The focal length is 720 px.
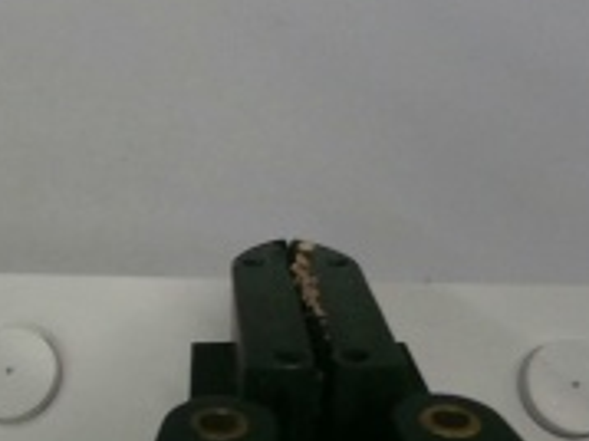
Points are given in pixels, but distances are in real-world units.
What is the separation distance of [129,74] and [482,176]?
8.2 cm

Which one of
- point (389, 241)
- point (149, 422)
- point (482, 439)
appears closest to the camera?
point (482, 439)

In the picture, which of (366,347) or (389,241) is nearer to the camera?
(366,347)

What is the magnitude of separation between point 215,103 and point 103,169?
1.16 inches

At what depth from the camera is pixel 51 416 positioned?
4.06 inches

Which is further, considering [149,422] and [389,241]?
[389,241]

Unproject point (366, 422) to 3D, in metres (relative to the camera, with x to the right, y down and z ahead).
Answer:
(0.007, 0.021, 0.074)

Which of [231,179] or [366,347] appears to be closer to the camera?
[366,347]

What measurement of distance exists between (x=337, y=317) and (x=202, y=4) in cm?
11.4

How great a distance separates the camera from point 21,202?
0.15 metres

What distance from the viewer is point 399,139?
0.16 metres

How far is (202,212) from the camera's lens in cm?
15.1

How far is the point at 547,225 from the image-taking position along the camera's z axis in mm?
155

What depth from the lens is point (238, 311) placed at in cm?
8.4

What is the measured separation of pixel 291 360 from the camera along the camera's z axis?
2.97 inches

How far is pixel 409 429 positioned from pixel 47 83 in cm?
12.7

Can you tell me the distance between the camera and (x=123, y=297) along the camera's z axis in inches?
4.39

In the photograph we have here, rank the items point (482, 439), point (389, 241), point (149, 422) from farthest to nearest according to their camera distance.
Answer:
point (389, 241) > point (149, 422) > point (482, 439)

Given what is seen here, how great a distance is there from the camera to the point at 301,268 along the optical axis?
94 millimetres

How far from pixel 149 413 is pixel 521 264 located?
0.08 metres

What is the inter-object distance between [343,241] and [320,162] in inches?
0.75

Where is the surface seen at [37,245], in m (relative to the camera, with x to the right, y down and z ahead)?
(-0.054, 0.005, 0.146)

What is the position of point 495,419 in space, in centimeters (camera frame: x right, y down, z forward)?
(1.9, 1.9, 6.9)
